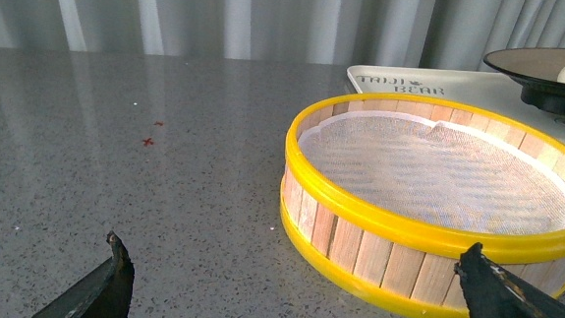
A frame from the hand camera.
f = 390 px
**Question:** If you want to line up with the yellow-rimmed wooden steamer basket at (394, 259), is it a left or a right move?
**Answer:** right

**Question:** Report the depth value at the yellow-rimmed wooden steamer basket.
**Answer:** 22.1 centimeters

